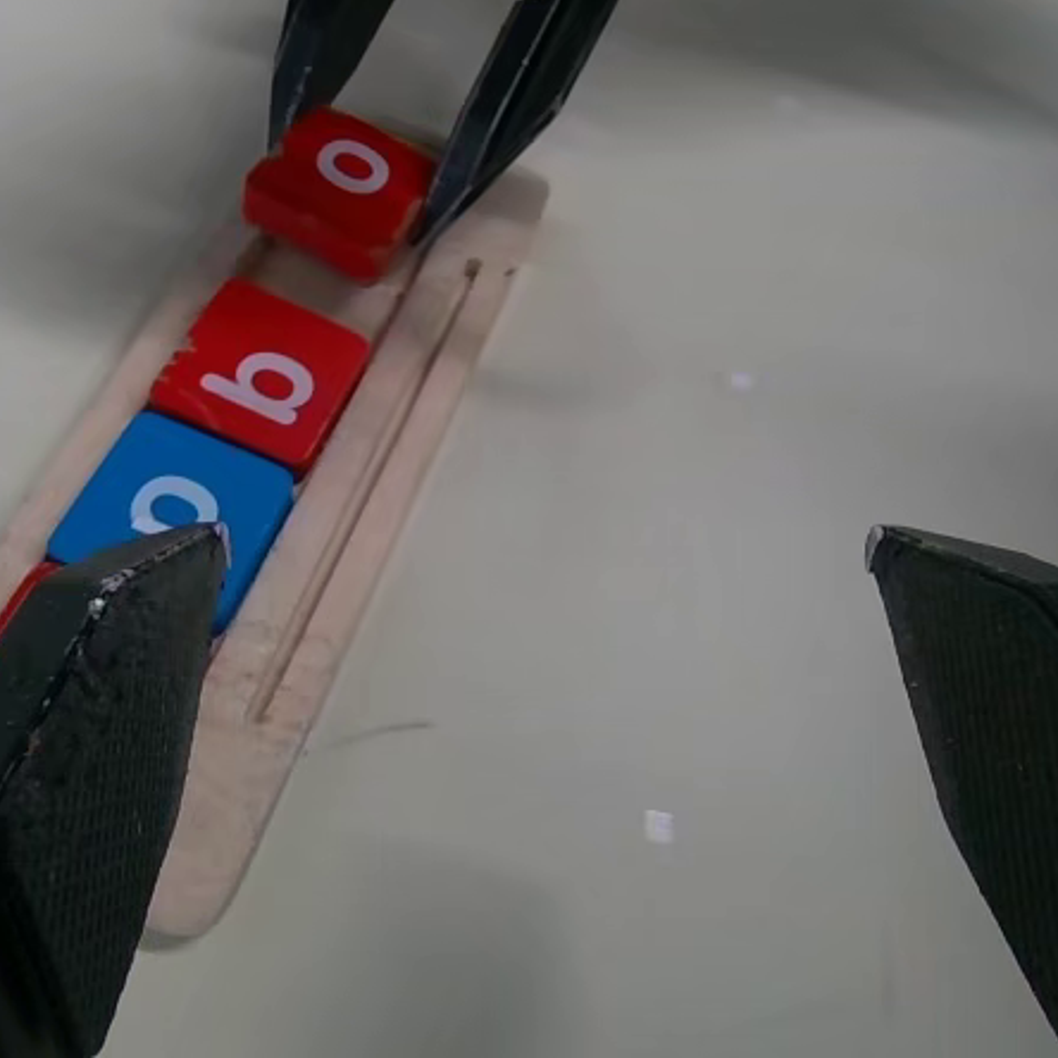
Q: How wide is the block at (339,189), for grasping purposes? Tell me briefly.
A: Somewhere near 3.1 centimetres.
